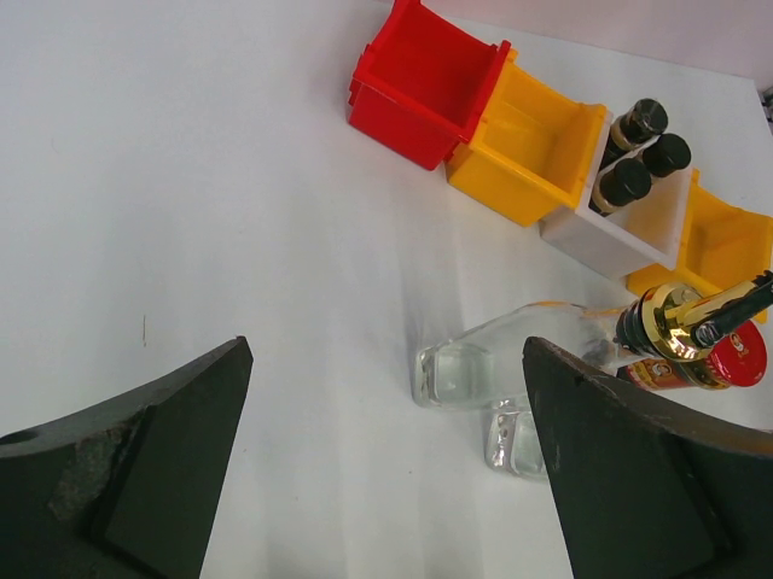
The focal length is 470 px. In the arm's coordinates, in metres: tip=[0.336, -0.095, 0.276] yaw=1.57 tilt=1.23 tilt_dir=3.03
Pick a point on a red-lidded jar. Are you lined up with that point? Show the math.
Red-lidded jar: pixel (737, 362)
Where the gripper would land if it went straight down: (292, 415)
Offset right in the picture ≈ 0.334 m
Offset up in the picture ≈ 0.037 m
Picture right, in the arm's axes = (cos(yaw), sin(yaw)) = (cos(1.57), sin(1.57)) = (0.001, 1.000)
Picture up, in the arm's axes = (-sin(yaw), cos(yaw)) = (-1.000, 0.001)
Move = offset right × picture right + offset up × picture up = 0.334 × (0.001, 1.000) + 0.037 × (-1.000, 0.001) = (-0.037, 0.334) m
Goal = tip + move = (0.336, -0.095) + (-0.037, 0.334) = (0.299, 0.239) m
Distance to move = √((-0.037)² + 0.334²) = 0.336 m
Lined up (within 0.02 m)? 0.336 ≥ 0.02, so no
